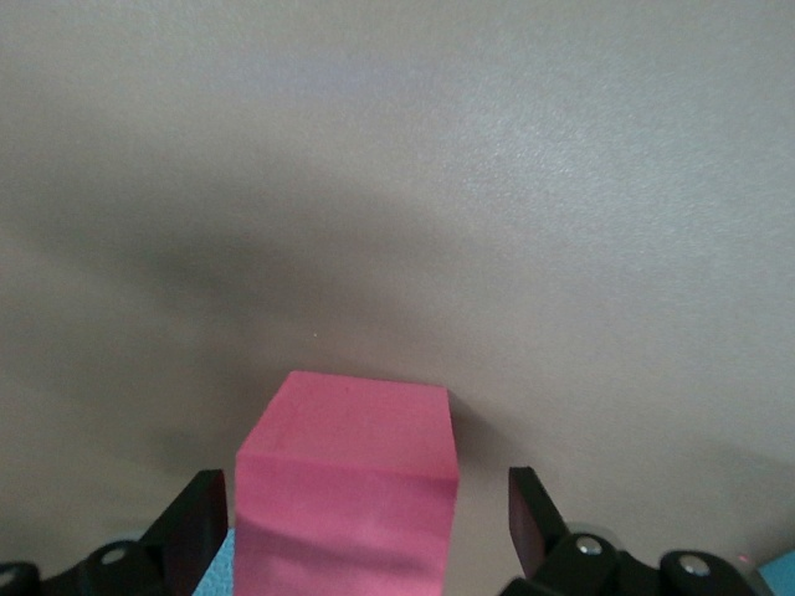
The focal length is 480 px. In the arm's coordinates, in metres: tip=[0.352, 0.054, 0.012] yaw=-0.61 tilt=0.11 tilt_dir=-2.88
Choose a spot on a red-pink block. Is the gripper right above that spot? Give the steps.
Red-pink block: pixel (348, 491)
Spot straight below the gripper: (368, 474)
Offset right in the image ≈ 0.001 m
Offset up in the image ≈ 0.020 m, ignoring height (the point only appears below the landing spot because of the viewpoint)
Image right, in the arm's axes = (cos(yaw), sin(yaw)) = (cos(-0.61), sin(-0.61)) = (0.820, -0.573)
Image up, in the arm's axes = (-sin(yaw), cos(yaw)) = (0.573, 0.820)
Move = offset right × image right + offset up × image up = 0.001 × (0.820, -0.573) + 0.020 × (0.573, 0.820) = (0.012, 0.016) m
Goal = tip + move = (0.352, 0.054) + (0.012, 0.016) = (0.364, 0.070) m
Length of the move = √(0.012² + 0.016²) = 0.02000 m
Lined up (within 0.02 m)? 0.02000 ≥ 0.02, so no
